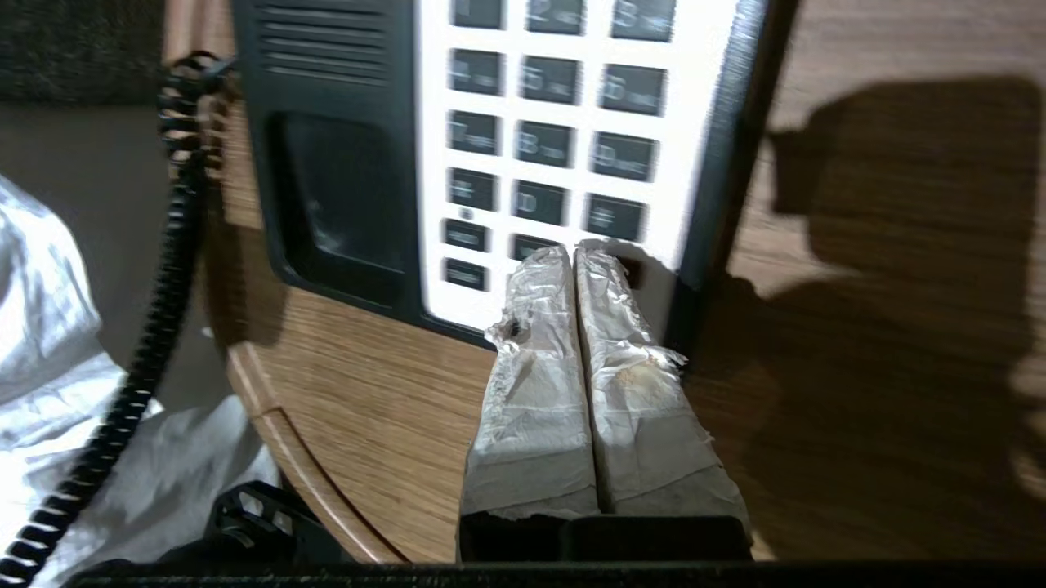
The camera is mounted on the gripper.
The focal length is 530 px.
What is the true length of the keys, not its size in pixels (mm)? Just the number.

14

